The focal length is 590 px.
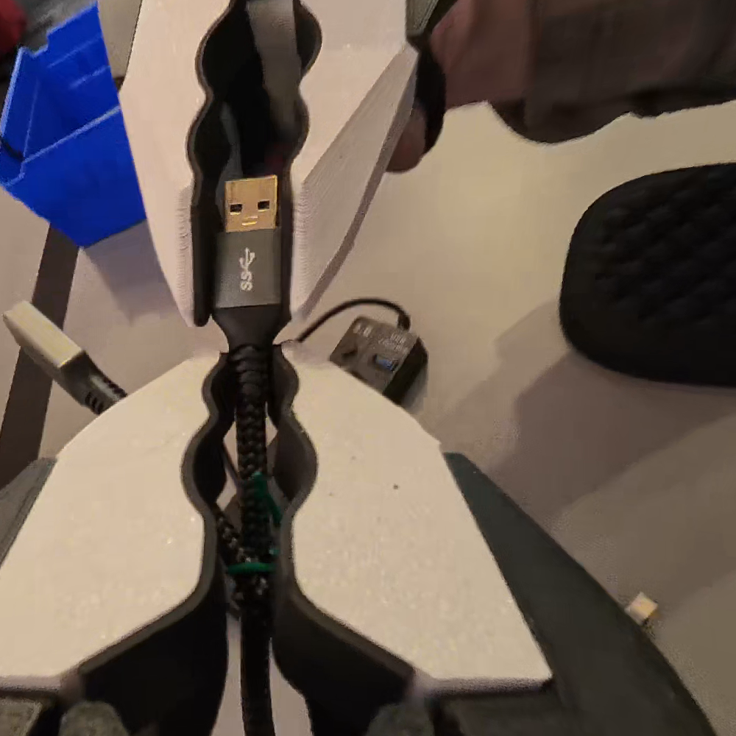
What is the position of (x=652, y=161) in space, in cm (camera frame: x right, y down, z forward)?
(15.7, -11.8, 39.9)

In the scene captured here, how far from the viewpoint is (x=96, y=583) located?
6.6cm

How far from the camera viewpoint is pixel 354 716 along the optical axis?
0.070 m

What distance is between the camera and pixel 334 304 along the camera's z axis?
408 mm

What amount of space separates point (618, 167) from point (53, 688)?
0.418 metres

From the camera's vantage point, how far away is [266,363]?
12.0cm

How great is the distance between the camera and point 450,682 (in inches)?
2.50

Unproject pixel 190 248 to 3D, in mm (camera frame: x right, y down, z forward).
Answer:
(-37, -23, 116)

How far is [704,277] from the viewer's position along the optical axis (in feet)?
1.078

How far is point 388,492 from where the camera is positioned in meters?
0.088

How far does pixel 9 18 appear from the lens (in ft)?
9.063

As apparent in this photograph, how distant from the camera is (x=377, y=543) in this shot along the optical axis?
7.9 centimetres

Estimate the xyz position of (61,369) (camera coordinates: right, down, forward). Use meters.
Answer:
(-0.085, 0.001, 0.148)
